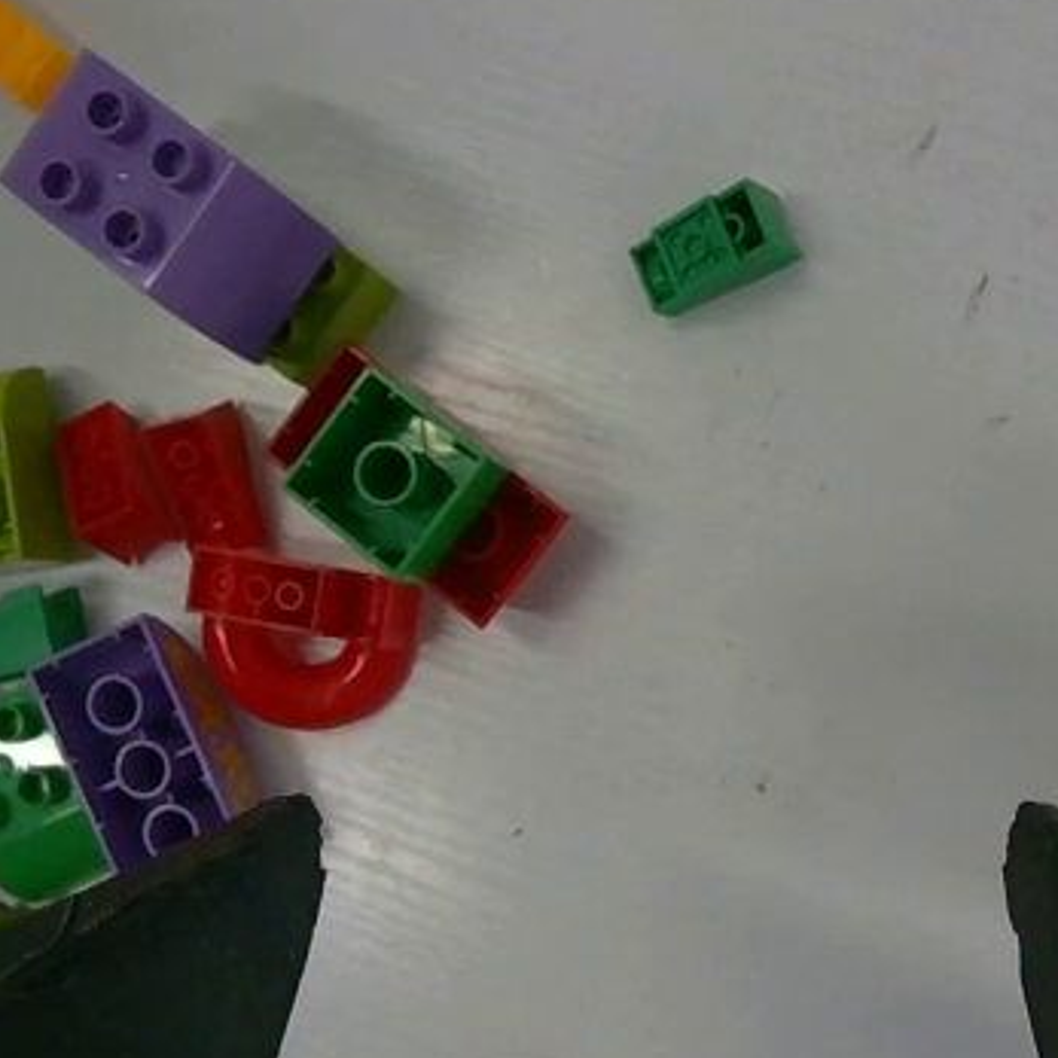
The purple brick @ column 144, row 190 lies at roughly 22.8 centimetres from the camera.
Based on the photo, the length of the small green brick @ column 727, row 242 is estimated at 3.4 centimetres.
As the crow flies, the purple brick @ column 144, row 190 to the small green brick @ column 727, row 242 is 11.6 centimetres.
